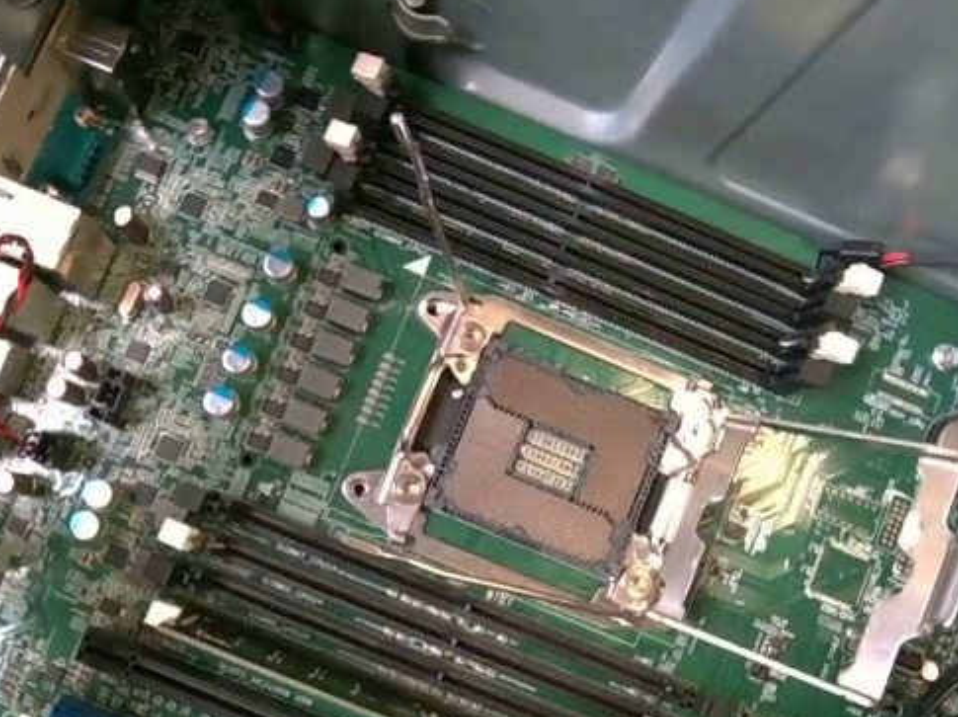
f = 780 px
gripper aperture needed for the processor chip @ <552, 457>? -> I'd put it at 5.7 cm.
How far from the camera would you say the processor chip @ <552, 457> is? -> I'd say 22.4 cm.
